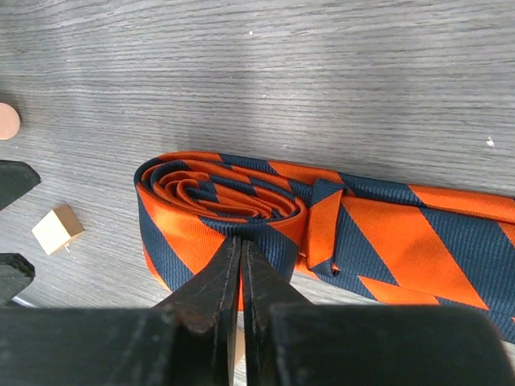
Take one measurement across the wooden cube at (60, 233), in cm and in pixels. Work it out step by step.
Actual size ~ 2.8 cm
Edges: (46, 215), (68, 243)
Size in the image = sqrt((68 - 46)**2 + (243 - 215)**2) = 36 px
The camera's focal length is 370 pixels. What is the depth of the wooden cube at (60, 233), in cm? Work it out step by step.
Depth = focal length * actual size / size in the image = 370 * 2.8 / 36 = 28.8 cm
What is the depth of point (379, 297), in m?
0.16
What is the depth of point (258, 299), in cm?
8.5
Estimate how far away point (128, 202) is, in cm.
24.0
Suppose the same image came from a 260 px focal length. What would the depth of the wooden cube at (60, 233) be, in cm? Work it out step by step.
Depth = focal length * actual size / size in the image = 260 * 2.8 / 36 = 20.2 cm
